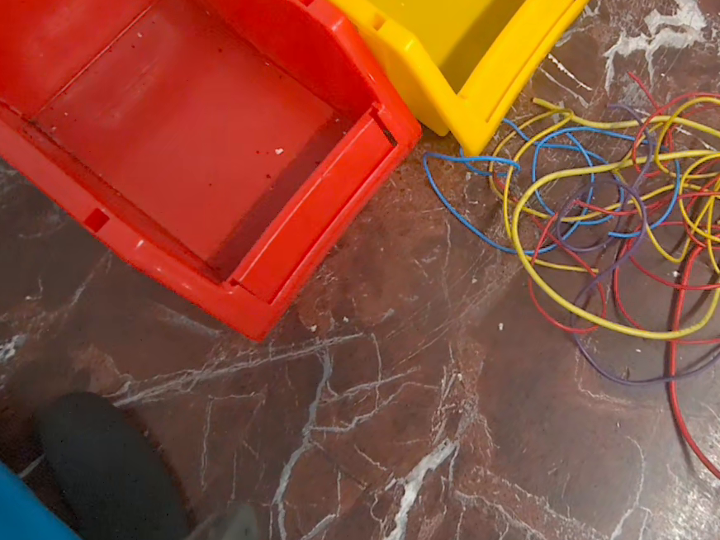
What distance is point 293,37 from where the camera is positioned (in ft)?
0.876

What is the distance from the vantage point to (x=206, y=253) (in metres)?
0.299

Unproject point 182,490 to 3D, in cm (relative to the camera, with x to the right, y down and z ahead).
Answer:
(-7.3, 9.0, 28.0)

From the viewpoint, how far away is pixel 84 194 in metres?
0.228

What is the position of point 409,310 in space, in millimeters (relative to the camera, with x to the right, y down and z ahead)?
(27, 19, 282)

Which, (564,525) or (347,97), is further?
(347,97)

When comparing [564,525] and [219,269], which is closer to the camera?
[564,525]

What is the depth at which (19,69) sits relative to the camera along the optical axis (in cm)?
30.6

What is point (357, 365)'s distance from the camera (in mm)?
280

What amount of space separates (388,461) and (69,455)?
0.132 metres

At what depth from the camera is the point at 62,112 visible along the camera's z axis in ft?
1.068

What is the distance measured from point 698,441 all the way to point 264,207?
0.243 m

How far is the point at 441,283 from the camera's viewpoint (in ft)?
0.927

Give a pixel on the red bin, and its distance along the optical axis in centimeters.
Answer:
[148, 75], 32.5 centimeters

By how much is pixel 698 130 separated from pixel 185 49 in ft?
0.953

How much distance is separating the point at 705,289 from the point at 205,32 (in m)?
0.302

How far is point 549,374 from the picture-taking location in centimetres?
26.5

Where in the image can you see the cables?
[671, 230]
